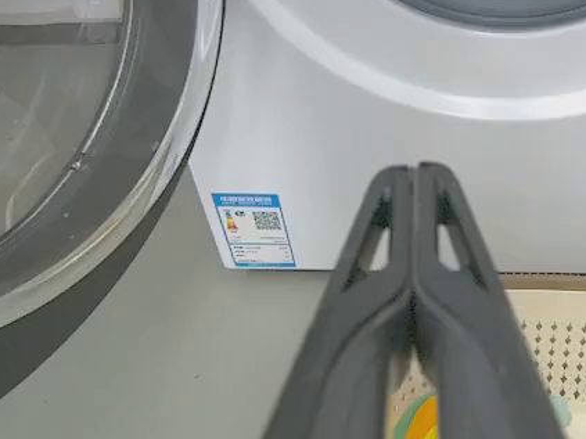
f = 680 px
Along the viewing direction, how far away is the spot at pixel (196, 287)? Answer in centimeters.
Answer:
82.3
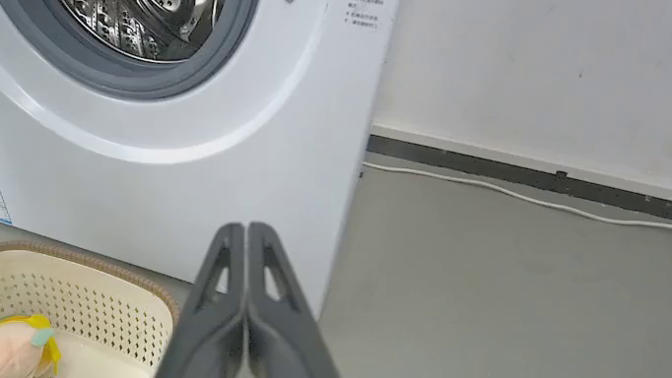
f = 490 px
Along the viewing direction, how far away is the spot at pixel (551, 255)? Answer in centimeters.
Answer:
97.6
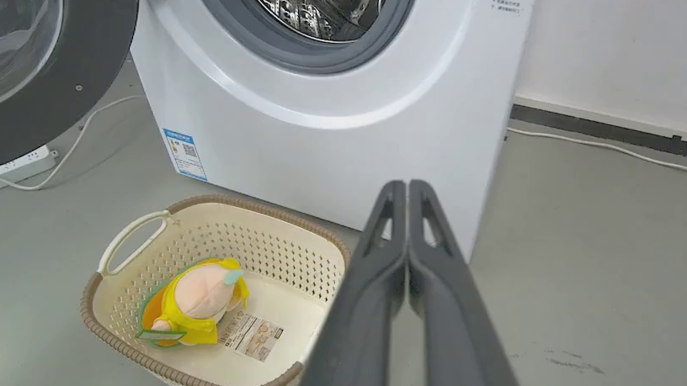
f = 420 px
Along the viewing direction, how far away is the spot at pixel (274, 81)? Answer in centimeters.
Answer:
63.2
